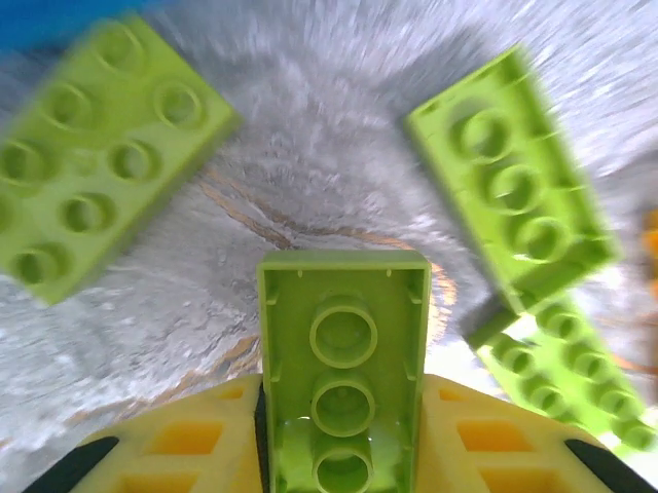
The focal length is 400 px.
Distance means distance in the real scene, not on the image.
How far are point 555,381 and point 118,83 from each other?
0.458ft

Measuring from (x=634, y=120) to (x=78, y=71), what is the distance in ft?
0.479

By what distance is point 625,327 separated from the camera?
0.426 feet

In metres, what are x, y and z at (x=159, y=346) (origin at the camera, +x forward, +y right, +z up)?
(0.117, -0.051, -0.029)

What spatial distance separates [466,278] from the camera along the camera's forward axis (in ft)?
0.399

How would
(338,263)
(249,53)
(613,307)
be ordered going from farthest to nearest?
(613,307), (249,53), (338,263)

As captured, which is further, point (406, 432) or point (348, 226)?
point (348, 226)

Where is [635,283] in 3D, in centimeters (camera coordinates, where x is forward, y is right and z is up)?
(12.7, 9.6, -1.2)

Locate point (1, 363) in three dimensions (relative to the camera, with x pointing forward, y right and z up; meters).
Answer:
(0.114, -0.095, -0.033)

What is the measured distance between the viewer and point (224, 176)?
11.0cm

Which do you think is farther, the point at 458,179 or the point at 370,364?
the point at 458,179

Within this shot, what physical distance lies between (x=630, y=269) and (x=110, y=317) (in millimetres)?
158

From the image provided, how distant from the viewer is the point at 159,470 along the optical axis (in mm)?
58

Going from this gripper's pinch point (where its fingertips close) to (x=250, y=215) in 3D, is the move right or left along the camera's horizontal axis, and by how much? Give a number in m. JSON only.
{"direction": "left", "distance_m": 0.025}

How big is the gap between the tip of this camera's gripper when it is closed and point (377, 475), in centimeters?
1.8

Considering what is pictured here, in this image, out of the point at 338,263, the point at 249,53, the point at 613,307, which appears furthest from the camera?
the point at 613,307

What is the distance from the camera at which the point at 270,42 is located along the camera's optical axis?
0.104 metres

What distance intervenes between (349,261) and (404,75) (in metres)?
0.060

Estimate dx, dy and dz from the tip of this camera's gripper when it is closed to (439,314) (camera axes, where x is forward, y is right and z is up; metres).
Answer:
(0.030, 0.031, 0.014)

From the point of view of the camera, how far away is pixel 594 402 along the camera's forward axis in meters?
0.122

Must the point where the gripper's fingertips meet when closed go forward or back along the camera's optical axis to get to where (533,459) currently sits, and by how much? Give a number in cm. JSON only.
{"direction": "back", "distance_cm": 3.6}

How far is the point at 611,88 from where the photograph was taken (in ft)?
0.376

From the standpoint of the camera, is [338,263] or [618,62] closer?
[338,263]

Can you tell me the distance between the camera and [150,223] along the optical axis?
0.362 ft

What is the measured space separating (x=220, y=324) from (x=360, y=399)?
52 millimetres

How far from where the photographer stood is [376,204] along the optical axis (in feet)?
0.377

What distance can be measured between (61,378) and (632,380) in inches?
7.12
